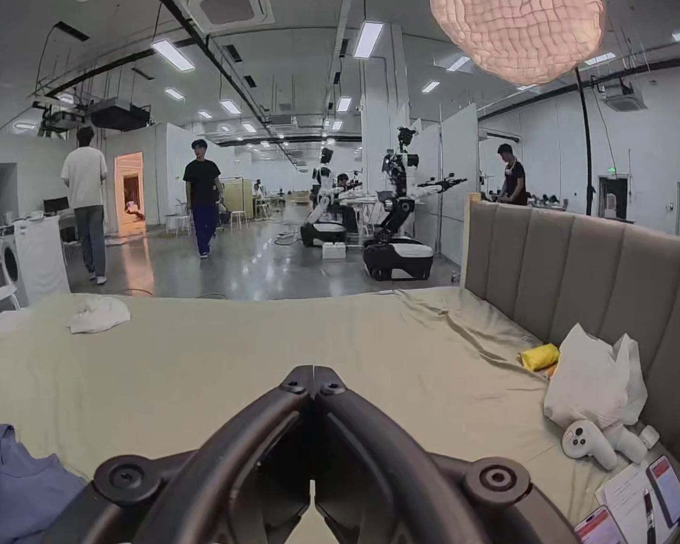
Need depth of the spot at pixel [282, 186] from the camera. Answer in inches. 254.7 in
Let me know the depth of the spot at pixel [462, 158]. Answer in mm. 2512 mm
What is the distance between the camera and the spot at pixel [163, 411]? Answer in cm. 39.5 cm
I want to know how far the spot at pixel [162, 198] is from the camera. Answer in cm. 558.2 cm
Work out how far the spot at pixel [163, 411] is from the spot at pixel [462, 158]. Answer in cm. 305.4 cm
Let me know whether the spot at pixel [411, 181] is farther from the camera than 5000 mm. no
